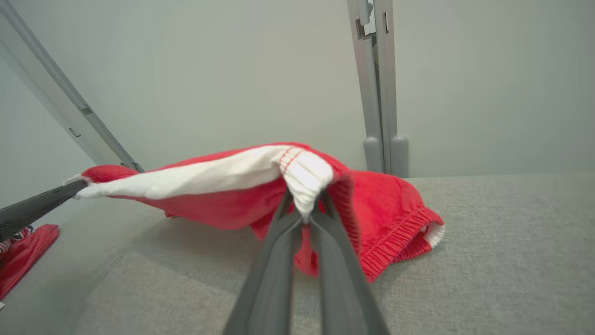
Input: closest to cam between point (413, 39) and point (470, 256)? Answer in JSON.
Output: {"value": "point (470, 256)"}
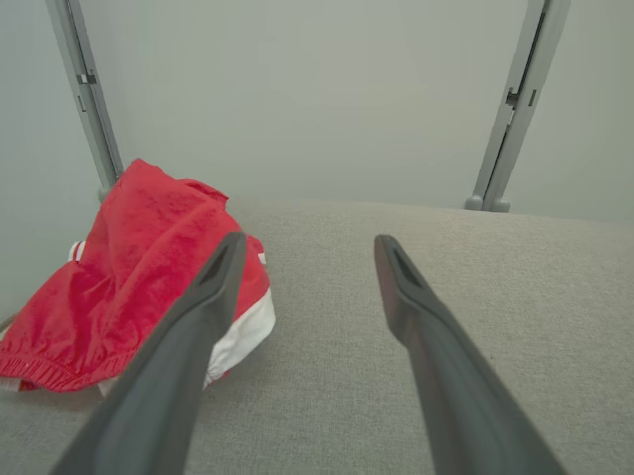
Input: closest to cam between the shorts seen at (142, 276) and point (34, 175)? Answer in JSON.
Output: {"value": "shorts seen at (142, 276)"}
